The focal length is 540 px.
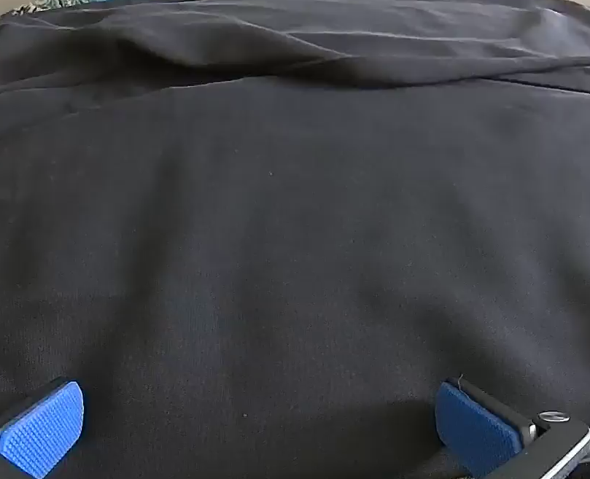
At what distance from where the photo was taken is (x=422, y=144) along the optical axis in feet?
0.752

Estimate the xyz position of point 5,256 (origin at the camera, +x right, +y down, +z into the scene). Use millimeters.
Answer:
(-103, 5, 176)

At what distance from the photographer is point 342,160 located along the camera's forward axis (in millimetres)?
219

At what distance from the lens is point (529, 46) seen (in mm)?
327

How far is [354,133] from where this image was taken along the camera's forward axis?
232mm

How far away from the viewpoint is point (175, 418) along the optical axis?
144mm

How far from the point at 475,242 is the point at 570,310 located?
0.043 meters

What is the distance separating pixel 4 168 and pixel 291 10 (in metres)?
0.245

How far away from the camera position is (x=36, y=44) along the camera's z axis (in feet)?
0.902

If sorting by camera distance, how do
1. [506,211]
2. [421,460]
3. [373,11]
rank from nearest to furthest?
[421,460]
[506,211]
[373,11]

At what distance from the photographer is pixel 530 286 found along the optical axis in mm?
180

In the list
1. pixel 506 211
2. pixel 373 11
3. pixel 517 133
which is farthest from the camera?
pixel 373 11

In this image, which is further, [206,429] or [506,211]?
[506,211]

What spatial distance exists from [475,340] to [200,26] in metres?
0.212

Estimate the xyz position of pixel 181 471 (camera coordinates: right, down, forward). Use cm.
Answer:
(-3.0, 6.2, 13.5)

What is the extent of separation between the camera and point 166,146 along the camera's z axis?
0.219 m

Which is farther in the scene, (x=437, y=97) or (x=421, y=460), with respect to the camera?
(x=437, y=97)

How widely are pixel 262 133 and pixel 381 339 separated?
10.7cm

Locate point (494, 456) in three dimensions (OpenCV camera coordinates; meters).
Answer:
(0.043, 0.046, 0.104)

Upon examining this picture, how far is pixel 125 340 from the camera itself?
0.517 feet

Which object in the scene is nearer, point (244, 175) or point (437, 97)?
point (244, 175)

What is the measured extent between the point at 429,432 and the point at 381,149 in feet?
0.401

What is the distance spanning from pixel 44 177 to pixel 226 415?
4.93 inches
